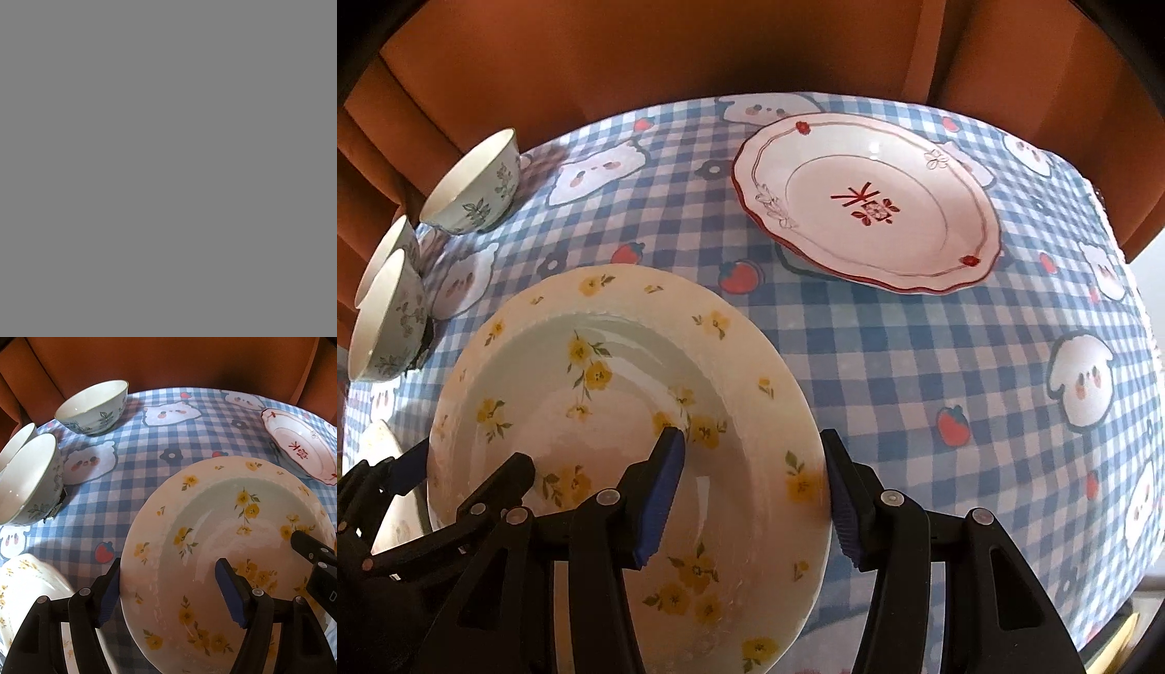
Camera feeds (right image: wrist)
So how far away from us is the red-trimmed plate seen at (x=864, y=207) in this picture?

Approx. 18.5 centimeters

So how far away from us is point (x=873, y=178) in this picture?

Approx. 19.5 centimeters

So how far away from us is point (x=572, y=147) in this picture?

Approx. 26.2 centimeters

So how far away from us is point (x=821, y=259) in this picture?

Approx. 13.9 centimeters

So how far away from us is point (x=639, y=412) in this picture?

Approx. 12.8 centimeters

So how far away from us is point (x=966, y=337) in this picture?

Approx. 15.7 centimeters

